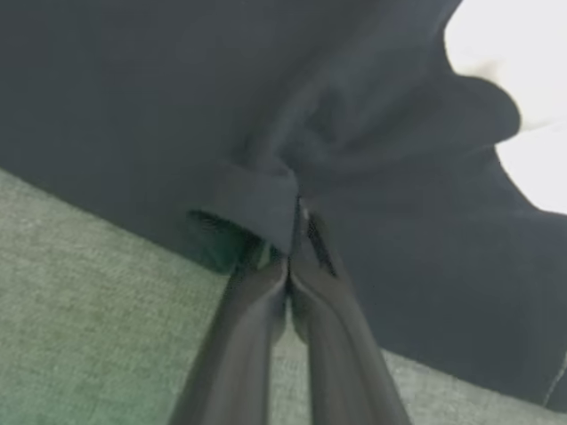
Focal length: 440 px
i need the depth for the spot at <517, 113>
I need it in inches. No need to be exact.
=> Its depth is about 5 inches.
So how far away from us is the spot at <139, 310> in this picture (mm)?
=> Around 107 millimetres.
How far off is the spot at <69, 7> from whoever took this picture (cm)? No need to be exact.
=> About 11 centimetres from the camera.
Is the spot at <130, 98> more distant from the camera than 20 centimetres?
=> No.
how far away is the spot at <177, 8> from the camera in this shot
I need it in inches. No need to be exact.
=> 5 inches from the camera.
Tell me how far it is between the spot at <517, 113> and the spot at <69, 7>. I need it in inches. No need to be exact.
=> That's roughly 5 inches.
